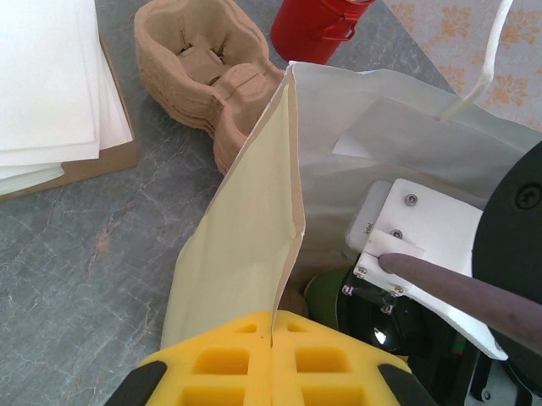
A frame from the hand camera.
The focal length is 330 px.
three-part gripper move to the red container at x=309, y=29 (m; count right and up and forward as positive) = (+0.043, +0.088, +0.374)
